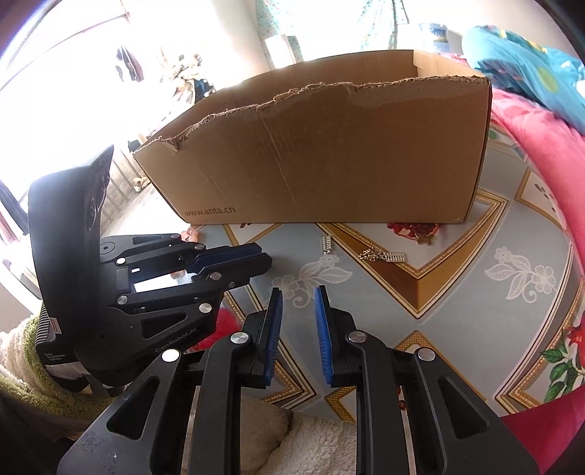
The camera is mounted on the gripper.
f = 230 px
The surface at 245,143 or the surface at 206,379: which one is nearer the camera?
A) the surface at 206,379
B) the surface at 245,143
A) the surface at 206,379
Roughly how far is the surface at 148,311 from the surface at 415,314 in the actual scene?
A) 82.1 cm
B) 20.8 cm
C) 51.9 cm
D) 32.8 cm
B) 20.8 cm
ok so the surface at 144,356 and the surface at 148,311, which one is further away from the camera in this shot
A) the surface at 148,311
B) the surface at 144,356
A) the surface at 148,311
